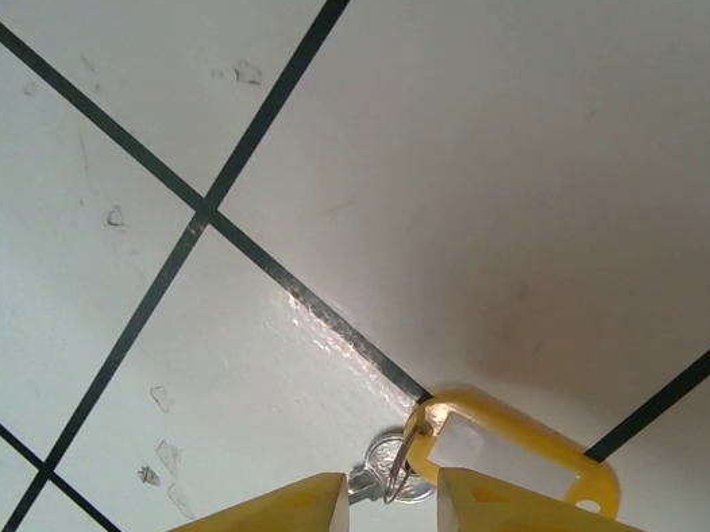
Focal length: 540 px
1. Are my fingertips within 0.08 m of the translucent amber tag seen at (x=516, y=455)? Reply YES or NO.
YES
